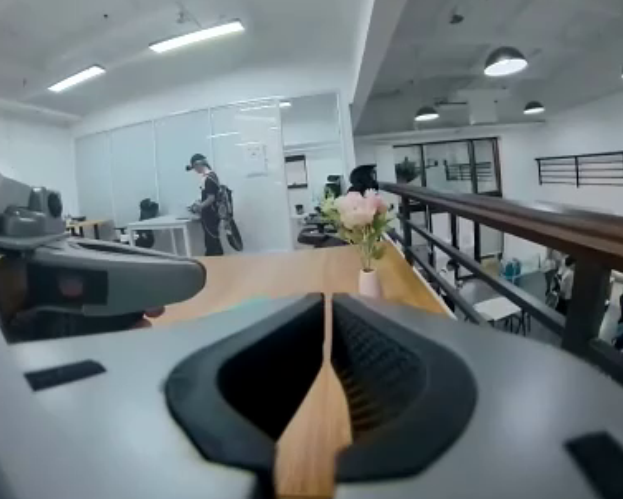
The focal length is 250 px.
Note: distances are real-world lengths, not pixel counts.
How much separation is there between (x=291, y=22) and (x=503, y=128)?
5235 millimetres

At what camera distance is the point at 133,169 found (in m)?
3.780

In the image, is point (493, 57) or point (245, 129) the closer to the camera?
point (493, 57)

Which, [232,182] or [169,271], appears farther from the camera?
[232,182]

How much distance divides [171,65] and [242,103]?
1.593 m

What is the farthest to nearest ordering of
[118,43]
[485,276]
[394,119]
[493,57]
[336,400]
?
[394,119] → [118,43] → [493,57] → [485,276] → [336,400]

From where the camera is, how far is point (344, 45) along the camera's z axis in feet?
9.073

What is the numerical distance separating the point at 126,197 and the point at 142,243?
1.148 metres

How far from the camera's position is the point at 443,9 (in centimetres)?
206.1

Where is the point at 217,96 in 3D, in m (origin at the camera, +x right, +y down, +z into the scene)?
(-1.550, -2.308, 3.265)

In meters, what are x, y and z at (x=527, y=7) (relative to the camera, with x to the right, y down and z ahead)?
(3.160, -3.168, 1.621)

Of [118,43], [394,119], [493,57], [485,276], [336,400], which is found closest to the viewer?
[336,400]

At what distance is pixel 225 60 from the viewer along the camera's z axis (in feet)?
9.936

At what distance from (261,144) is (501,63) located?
3366 mm

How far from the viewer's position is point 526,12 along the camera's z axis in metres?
1.726

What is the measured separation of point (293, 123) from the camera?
11.610 feet

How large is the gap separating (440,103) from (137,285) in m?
6.207

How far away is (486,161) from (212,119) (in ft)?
19.527

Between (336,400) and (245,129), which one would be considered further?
(245,129)

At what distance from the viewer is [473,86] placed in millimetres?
4132

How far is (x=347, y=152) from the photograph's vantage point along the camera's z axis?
131.31 inches

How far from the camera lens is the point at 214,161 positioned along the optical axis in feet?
11.846

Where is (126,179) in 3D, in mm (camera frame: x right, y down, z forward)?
(-3387, -1059, 3838)
